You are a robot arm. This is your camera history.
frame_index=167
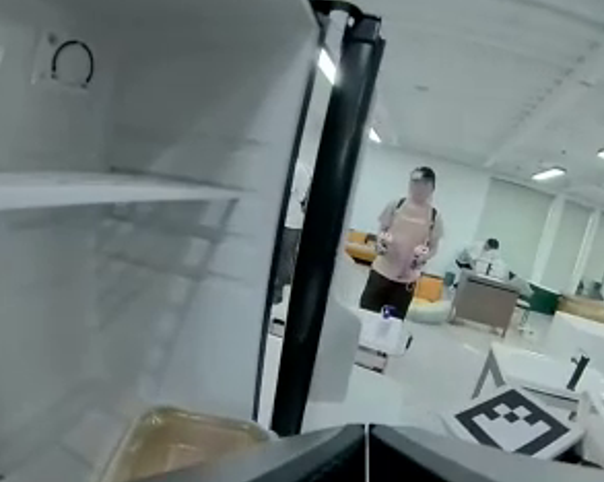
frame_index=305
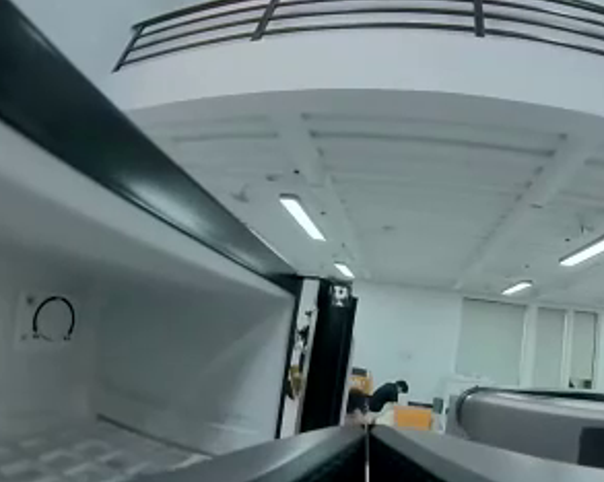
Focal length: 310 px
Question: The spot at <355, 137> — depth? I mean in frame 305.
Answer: The spot at <355, 137> sits about 237.9 centimeters away.

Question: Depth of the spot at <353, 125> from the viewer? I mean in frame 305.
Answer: Approximately 223.8 centimeters.

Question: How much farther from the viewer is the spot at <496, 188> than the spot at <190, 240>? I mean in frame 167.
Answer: I'd say 372.6 centimeters.

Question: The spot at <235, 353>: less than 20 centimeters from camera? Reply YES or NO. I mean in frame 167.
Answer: NO

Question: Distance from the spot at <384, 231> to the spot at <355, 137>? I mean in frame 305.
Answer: 192.5 centimeters or so.

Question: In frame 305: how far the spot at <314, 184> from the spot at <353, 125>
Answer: The distance is about 91.1 centimeters.

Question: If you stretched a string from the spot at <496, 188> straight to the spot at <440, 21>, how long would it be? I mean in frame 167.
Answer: ~282.7 centimeters

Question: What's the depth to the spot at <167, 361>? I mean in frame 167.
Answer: 31.5 centimeters or so.

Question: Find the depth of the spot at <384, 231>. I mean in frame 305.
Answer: 403.9 centimeters.

